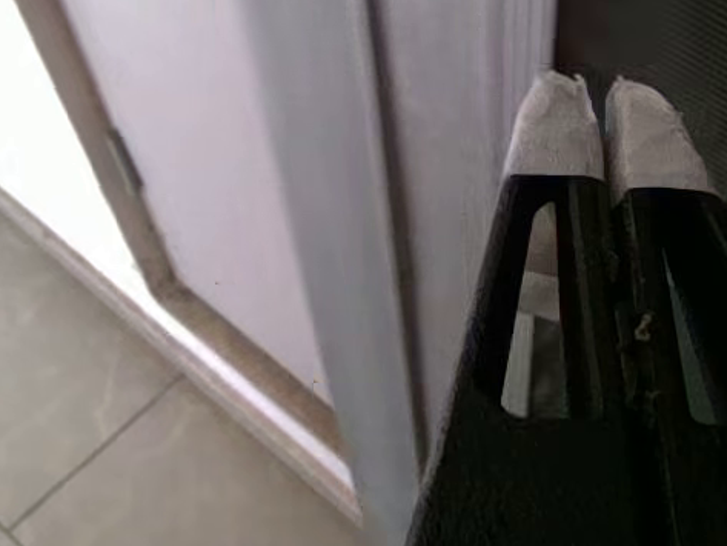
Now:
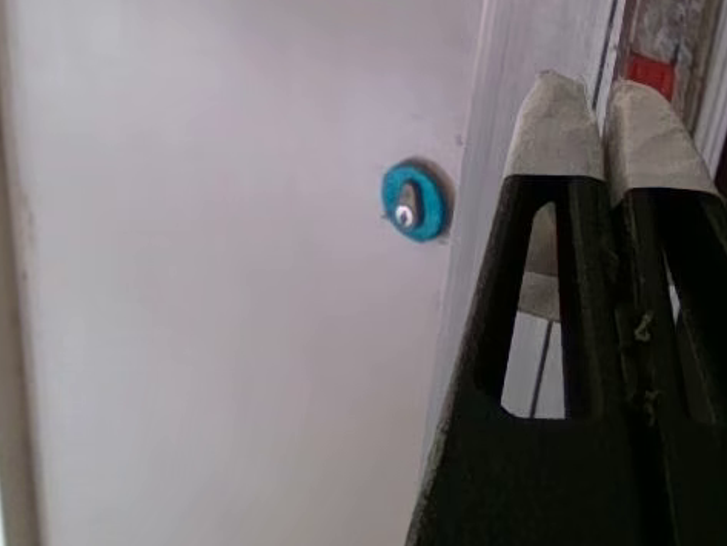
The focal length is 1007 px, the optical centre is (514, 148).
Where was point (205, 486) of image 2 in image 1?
out of view
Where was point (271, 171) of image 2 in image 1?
out of view
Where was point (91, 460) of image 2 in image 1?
out of view
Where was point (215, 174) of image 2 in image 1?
out of view
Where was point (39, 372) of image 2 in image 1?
out of view
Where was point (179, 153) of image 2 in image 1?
out of view
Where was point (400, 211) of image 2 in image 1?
out of view
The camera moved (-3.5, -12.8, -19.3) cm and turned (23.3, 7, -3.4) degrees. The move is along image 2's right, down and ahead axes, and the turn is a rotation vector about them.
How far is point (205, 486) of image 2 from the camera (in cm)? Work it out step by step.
In image 1: out of view, so can't triangulate
Depth ~ 86.4 cm
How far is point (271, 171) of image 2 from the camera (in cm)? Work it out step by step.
In image 1: out of view, so can't triangulate
Depth ~ 68.4 cm
